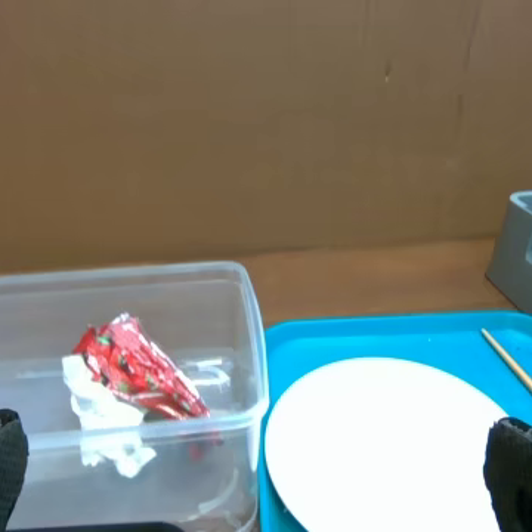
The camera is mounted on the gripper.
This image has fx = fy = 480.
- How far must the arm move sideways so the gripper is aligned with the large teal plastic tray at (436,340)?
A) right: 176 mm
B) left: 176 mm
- A
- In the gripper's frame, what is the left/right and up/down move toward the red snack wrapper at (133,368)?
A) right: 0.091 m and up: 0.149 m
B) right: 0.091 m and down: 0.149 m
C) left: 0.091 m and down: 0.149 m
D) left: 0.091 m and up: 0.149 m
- C
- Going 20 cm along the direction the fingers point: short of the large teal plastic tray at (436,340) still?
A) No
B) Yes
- B
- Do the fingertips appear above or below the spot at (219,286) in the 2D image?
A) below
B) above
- A
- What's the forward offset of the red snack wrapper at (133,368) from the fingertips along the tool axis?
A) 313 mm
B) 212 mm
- B
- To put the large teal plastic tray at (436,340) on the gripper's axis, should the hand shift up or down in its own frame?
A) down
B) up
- A
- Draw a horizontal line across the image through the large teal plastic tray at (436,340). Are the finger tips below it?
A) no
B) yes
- B
